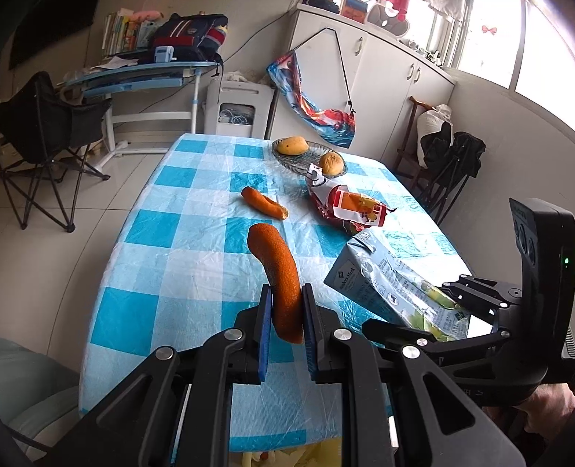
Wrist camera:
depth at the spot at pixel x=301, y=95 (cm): 103.2
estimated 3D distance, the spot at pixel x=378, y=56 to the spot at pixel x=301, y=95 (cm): 54.6
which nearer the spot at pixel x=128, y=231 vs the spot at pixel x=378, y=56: spot at pixel x=128, y=231
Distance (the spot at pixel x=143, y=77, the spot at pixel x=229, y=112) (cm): 52.4
